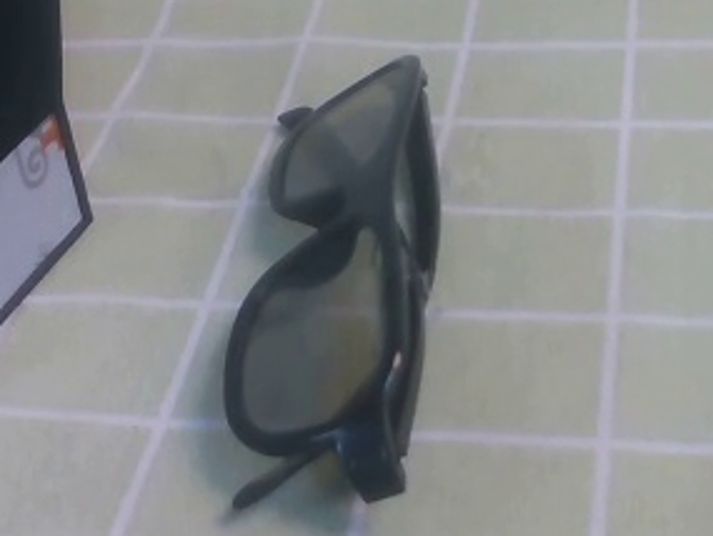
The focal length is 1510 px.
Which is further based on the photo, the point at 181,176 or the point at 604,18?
the point at 604,18

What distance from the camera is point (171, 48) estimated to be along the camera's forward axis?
1.538ft

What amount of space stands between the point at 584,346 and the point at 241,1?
0.193m

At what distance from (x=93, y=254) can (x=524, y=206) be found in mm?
111

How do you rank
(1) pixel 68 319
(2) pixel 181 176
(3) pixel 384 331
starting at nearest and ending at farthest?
1. (3) pixel 384 331
2. (1) pixel 68 319
3. (2) pixel 181 176

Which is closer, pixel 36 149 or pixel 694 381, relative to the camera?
pixel 694 381

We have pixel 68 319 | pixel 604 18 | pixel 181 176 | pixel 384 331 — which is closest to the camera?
pixel 384 331

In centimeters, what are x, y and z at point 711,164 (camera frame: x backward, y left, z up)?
(-39.8, -9.4, 2.7)

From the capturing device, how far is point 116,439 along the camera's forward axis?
33.9 centimetres

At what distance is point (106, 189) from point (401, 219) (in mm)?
102

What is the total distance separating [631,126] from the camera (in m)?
0.415

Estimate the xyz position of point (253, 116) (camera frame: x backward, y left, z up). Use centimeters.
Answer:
(-43.5, 2.9, 4.3)

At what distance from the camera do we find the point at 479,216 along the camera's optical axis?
1.283ft

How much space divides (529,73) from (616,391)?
5.20 inches

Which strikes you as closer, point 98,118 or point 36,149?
point 36,149

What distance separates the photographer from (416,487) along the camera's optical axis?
1.053ft

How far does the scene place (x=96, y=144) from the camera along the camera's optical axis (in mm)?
433

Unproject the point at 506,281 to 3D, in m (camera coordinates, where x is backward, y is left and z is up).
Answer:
(-0.370, -0.037, -0.003)

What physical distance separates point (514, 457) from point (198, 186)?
131 millimetres

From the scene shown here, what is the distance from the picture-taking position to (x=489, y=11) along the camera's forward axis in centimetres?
46.9

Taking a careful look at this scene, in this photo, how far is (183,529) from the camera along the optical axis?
31.7 centimetres

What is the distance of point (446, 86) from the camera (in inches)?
17.28

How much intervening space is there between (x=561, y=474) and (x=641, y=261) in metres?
0.073
